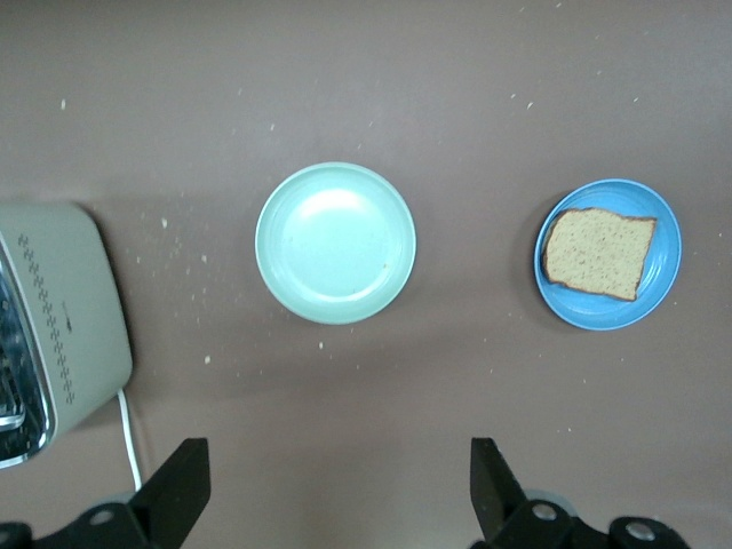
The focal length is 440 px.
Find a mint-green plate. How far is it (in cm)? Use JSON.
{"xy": [336, 243], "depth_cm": 56.7}
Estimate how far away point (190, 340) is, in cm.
57.8
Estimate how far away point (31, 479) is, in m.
0.593
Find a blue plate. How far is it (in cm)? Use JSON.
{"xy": [662, 291], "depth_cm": 58.1}
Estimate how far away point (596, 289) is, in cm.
57.9
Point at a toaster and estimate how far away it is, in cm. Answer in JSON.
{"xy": [64, 310], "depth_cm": 44.0}
